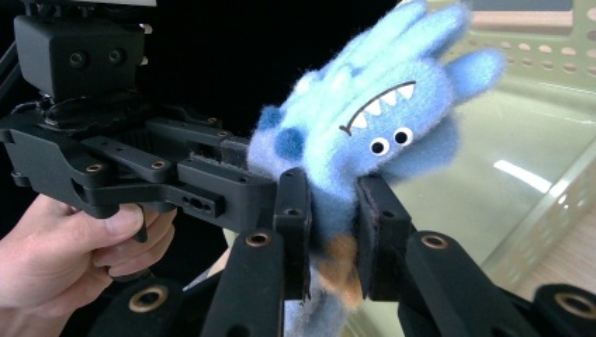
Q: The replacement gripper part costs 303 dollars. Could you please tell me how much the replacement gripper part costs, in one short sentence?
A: The replacement gripper part costs 303 dollars.
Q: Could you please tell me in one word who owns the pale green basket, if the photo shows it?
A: Unknown
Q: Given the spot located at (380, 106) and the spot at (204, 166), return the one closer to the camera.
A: Depth-wise, of the spot located at (380, 106) and the spot at (204, 166), the nearer is the spot located at (380, 106).
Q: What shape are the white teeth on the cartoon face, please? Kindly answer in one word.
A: Triangular
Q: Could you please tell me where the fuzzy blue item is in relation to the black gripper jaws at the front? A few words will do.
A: Between the gripper jaws
